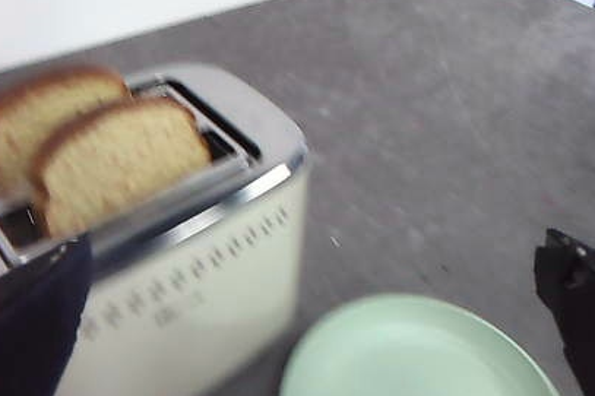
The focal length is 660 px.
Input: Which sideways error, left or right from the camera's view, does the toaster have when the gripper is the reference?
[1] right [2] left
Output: [2] left
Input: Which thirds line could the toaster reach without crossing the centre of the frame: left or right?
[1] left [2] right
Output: [1] left
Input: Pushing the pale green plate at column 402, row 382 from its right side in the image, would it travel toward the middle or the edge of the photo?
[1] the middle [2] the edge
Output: [1] the middle
